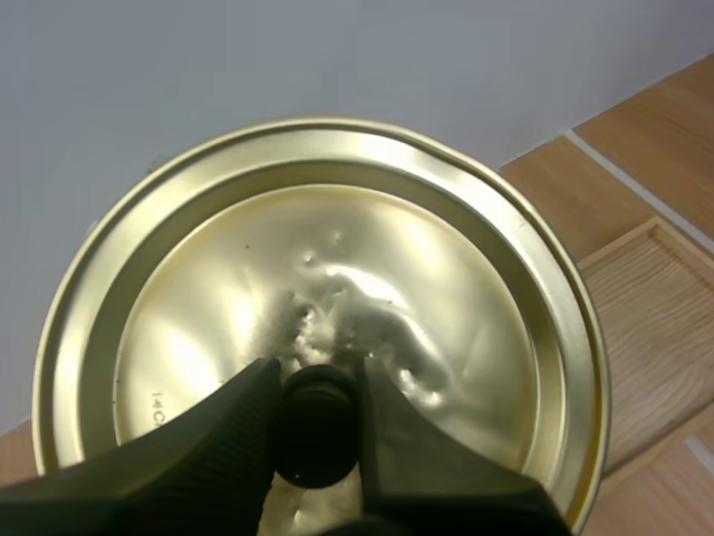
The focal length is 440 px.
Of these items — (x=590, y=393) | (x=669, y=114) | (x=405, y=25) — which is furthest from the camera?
(x=669, y=114)

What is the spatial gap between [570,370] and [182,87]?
9.81 inches

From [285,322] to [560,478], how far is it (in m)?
0.10

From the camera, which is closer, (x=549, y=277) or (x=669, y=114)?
(x=549, y=277)

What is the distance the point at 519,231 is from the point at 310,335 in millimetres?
76

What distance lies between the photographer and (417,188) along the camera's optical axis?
5.63 inches

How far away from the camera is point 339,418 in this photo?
109mm

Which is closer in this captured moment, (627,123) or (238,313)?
(238,313)

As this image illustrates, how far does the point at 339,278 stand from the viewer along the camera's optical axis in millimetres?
146

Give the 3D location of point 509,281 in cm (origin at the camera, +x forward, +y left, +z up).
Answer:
(14.6, -4.8, -0.5)

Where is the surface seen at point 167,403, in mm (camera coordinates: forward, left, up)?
(142, 65, -45)

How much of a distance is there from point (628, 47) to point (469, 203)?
0.46 metres

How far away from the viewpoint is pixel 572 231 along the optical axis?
456 millimetres

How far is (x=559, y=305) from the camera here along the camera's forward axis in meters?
0.14

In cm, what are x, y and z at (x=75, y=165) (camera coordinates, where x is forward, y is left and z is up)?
(25.5, 17.2, 6.0)

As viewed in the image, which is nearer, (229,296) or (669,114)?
(229,296)

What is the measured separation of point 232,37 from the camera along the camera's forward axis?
245mm

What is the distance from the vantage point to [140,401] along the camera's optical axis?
0.14 m

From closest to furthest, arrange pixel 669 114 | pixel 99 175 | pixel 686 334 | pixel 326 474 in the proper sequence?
pixel 326 474, pixel 99 175, pixel 686 334, pixel 669 114

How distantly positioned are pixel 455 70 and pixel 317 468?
1.121ft

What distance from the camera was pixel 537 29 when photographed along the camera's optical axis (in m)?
0.37

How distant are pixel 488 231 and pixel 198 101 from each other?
0.681 feet

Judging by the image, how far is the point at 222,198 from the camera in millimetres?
144
